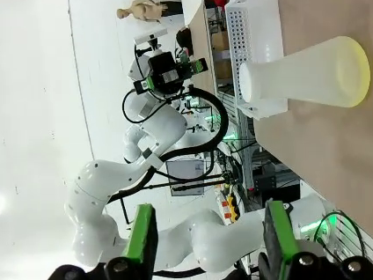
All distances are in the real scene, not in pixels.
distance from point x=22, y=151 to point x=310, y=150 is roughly 4537 mm
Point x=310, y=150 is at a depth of 612 mm.
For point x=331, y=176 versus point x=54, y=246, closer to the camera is point x=331, y=176.
